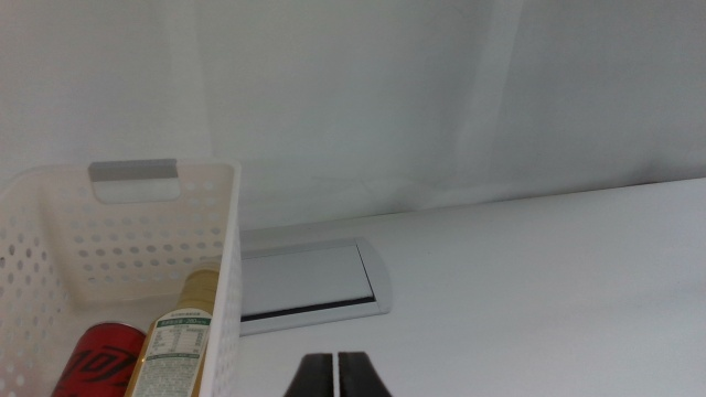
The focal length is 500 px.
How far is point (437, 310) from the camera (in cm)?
44.7
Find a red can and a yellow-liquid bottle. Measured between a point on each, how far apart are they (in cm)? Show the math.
Red can: at (99, 367), depth ≈ 32.6 cm
Yellow-liquid bottle: at (170, 362), depth ≈ 32.4 cm
Gap across the image ≈ 4.7 cm
Depth gap = 32.6 − 32.4 = 0.2 cm
Distance = √(gap across the image² + depth gap²) = √(4.7² + 0.2²) = 4.7 cm
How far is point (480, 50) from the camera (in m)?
0.483
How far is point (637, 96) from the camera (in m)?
0.567
